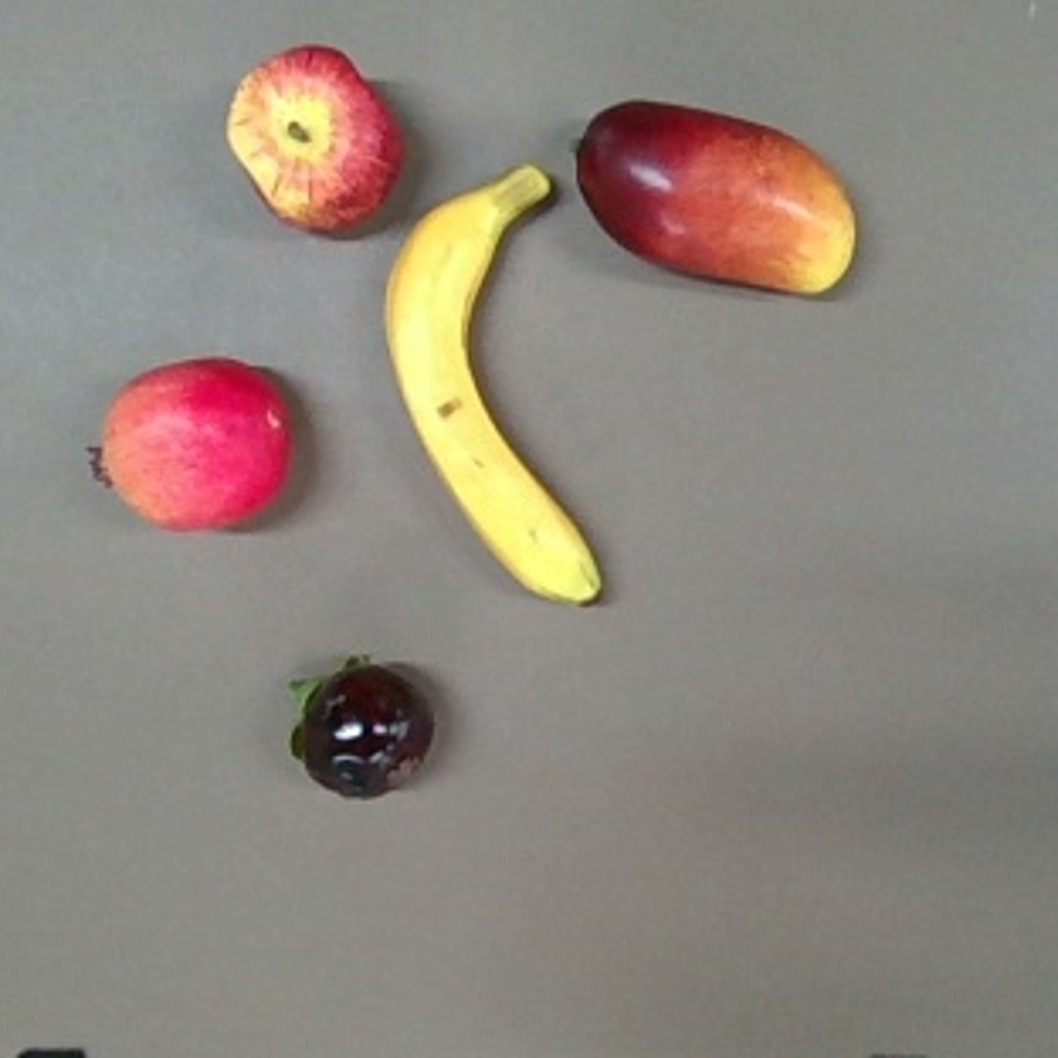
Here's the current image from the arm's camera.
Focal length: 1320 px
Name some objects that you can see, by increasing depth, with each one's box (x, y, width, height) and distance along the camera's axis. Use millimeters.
red apple: [227, 44, 177, 190]; 524 mm
red apple: [576, 102, 279, 193]; 527 mm
red apple: [92, 359, 200, 173]; 541 mm
yellow banana: [387, 163, 213, 441]; 555 mm

